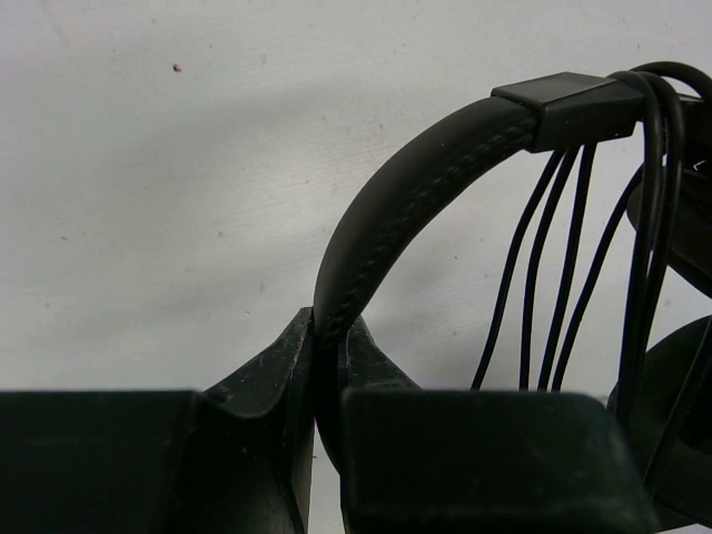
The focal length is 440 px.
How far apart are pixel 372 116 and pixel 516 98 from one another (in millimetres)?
217

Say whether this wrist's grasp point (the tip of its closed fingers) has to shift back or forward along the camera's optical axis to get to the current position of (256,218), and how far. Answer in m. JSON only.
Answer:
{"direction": "forward", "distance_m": 0.144}

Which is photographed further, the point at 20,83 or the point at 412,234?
the point at 20,83

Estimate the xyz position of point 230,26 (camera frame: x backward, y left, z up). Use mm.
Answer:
(-281, 76, 159)

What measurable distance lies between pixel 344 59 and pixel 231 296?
179mm

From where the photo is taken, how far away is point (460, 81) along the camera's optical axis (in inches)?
12.37

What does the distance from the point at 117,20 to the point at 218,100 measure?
0.075 m

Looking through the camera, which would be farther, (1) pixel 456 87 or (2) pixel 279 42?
(1) pixel 456 87

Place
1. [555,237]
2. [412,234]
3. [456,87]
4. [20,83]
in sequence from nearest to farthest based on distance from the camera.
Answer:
[412,234], [20,83], [456,87], [555,237]

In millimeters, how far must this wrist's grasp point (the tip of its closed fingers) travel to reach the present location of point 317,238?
159

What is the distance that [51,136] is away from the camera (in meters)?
0.266

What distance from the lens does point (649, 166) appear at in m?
0.100

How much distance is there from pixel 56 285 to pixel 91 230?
41 mm

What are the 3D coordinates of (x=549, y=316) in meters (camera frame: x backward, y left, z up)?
(-0.341, -0.158, -0.036)

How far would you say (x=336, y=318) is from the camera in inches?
4.21

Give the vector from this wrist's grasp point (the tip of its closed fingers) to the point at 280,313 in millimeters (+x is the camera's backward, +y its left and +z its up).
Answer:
(-152, 41, -12)

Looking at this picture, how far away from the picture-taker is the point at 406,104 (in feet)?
1.010

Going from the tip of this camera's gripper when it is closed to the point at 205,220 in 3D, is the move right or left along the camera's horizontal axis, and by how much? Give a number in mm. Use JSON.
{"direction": "left", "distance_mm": 89}

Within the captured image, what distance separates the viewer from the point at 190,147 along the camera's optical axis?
0.926 ft

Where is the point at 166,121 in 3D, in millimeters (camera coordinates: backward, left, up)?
(-278, 116, 96)

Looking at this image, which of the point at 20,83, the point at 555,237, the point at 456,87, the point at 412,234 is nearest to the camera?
the point at 412,234

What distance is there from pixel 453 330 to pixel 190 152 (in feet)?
0.730

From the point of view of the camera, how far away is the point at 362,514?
2.8 centimetres

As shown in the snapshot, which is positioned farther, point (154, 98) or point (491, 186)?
point (491, 186)

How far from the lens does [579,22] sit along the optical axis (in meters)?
0.329

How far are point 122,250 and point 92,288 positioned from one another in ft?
0.100

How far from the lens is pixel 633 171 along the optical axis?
1.139 feet
